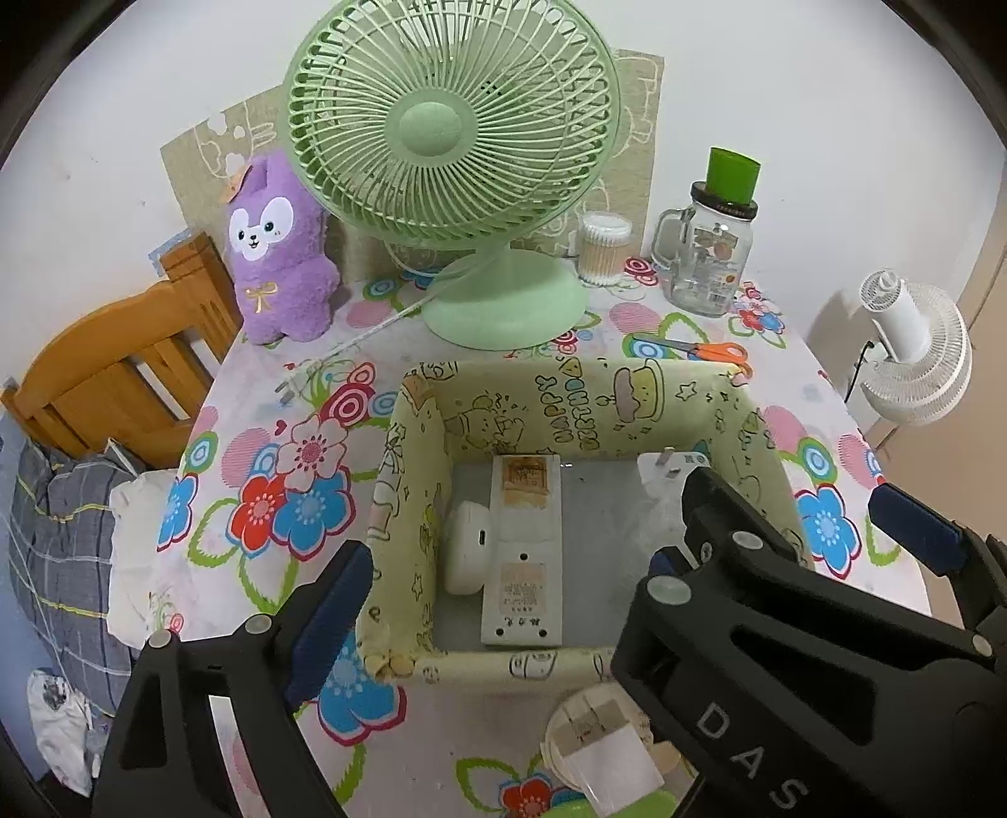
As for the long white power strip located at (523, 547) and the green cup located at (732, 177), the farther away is the green cup.
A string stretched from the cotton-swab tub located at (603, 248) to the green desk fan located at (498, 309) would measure 0.142 m.
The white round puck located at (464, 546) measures 0.028 m across.
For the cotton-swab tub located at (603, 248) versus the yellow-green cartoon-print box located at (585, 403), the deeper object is the cotton-swab tub.
